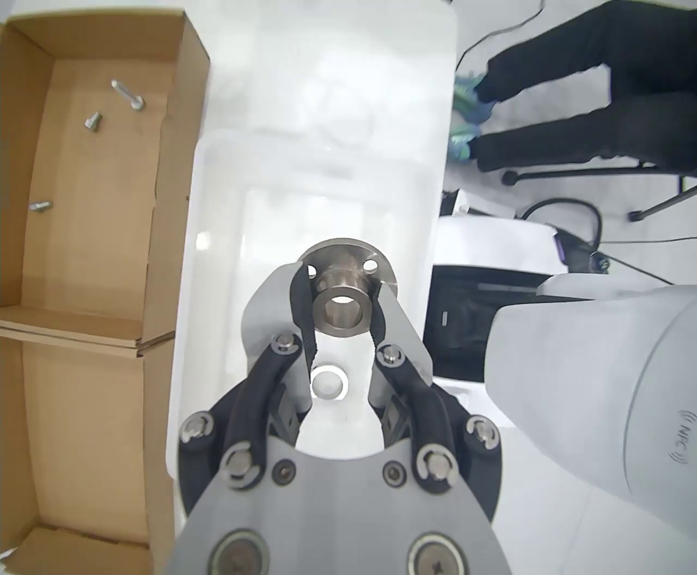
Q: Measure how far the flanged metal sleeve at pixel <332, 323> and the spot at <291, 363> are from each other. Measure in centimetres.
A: I'd say 5.2 centimeters.
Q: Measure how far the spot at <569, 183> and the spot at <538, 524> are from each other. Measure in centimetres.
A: I'd say 162.5 centimeters.
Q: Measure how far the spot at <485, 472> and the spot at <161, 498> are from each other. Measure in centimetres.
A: I'd say 36.9 centimeters.
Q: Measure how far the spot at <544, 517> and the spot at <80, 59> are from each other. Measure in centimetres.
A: I'd say 214.2 centimeters.
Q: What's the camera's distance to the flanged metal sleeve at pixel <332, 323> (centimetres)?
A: Close to 13.2 centimeters.
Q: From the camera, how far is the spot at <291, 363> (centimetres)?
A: The spot at <291, 363> sits about 8.3 centimeters away.
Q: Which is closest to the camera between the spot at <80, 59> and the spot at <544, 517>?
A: The closer one is the spot at <80, 59>.
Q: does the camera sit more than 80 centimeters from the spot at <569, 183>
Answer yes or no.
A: Yes.
